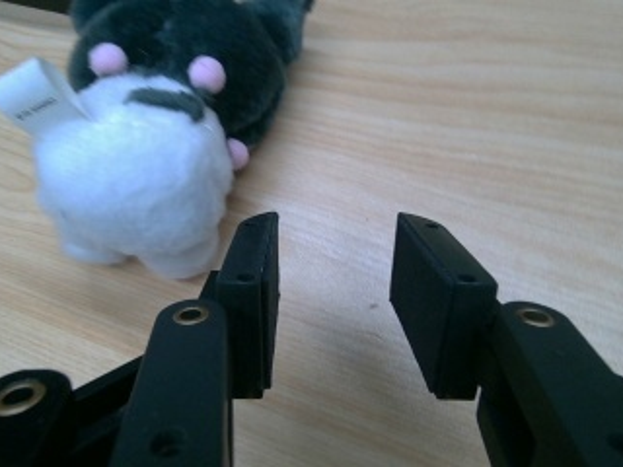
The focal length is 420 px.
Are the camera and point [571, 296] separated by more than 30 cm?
No

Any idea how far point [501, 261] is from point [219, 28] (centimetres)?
11.7 cm

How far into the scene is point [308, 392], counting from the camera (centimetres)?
12.0 cm

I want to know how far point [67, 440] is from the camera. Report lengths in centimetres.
5.6 cm

